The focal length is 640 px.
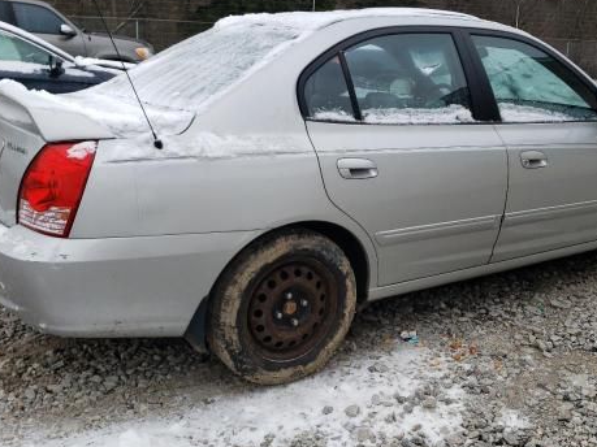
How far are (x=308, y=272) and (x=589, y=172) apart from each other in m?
1.87

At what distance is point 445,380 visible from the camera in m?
2.95

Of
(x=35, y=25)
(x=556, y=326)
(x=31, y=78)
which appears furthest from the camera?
(x=35, y=25)

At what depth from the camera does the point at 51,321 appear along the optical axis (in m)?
2.44

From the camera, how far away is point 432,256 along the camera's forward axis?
316 centimetres

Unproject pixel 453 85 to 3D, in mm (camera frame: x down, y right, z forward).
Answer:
(-711, 795, 3235)

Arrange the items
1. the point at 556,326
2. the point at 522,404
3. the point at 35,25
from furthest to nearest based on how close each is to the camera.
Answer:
the point at 35,25 > the point at 556,326 > the point at 522,404

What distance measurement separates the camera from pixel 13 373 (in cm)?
295

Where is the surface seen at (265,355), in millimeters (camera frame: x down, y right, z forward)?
(574, -139, 2814)

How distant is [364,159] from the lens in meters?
2.81

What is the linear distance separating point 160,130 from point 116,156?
0.70 feet

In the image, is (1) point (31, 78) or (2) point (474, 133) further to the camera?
(1) point (31, 78)

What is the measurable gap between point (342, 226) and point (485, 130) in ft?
3.29

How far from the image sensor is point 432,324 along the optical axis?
3.50 meters

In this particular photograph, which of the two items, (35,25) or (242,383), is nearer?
(242,383)

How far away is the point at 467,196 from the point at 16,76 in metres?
5.70

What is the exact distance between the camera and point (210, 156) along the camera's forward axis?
250 cm

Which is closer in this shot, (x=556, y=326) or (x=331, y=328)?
(x=331, y=328)

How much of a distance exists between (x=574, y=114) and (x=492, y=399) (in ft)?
5.93

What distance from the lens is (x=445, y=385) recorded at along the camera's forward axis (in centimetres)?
290

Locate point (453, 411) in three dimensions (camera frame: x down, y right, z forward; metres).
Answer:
(0.80, 0.66, 2.73)

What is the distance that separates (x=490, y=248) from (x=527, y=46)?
46.5 inches

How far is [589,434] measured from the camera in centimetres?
259
